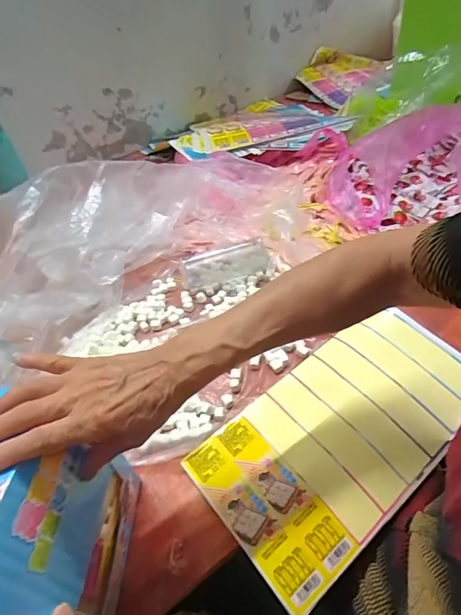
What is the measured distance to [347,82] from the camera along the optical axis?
1.170m

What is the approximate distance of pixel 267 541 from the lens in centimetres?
36.1

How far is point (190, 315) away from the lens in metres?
0.581

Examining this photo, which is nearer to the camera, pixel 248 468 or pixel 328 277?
pixel 328 277

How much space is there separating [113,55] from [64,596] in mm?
1417

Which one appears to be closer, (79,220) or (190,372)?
(190,372)

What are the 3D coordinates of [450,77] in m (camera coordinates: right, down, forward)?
(0.431, -0.449, 0.760)

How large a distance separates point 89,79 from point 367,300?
2.950ft

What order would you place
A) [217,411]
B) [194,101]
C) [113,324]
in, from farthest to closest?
[194,101]
[113,324]
[217,411]

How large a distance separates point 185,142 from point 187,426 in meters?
0.673

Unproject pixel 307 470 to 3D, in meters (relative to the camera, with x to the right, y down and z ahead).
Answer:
(0.079, 0.167, 0.399)

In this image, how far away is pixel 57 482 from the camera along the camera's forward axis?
0.271 m

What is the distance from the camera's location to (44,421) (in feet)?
0.853

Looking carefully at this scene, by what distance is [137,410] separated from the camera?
27.7cm

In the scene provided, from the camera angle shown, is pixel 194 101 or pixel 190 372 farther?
pixel 194 101

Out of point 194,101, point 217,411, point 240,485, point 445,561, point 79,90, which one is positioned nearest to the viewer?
point 445,561

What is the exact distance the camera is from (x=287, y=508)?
14.85 inches

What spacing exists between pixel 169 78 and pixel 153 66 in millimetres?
65

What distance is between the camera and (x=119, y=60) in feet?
4.188

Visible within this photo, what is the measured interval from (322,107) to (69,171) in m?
0.856

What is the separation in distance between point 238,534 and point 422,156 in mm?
730

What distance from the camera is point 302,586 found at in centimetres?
34.5

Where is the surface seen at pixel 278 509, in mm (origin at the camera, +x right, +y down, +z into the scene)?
(46, 196, 376)
